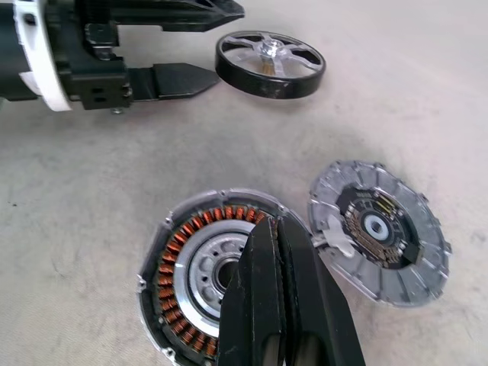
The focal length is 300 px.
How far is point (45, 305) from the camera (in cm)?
15.2
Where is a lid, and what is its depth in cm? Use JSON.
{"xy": [375, 228], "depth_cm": 16.9}
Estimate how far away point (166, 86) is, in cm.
22.6
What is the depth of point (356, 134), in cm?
22.1
